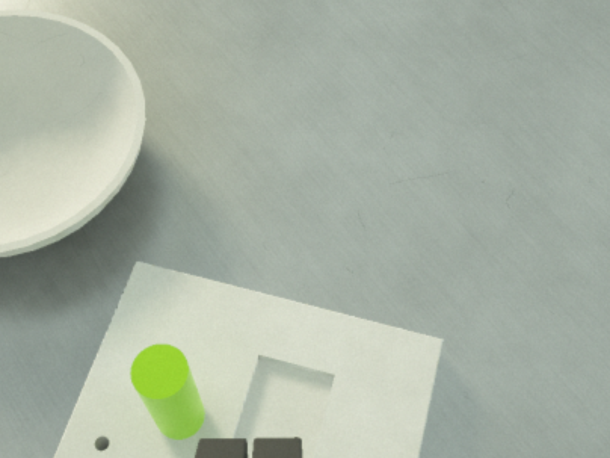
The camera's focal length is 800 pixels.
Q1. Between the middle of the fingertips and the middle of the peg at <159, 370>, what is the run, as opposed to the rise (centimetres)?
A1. 5.4cm

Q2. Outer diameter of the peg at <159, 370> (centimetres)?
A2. 1.6cm

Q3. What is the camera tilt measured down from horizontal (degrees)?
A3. 62 deg

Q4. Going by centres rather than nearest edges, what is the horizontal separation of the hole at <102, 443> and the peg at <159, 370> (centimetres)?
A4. 2.6cm

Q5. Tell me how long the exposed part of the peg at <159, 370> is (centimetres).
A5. 4.5cm

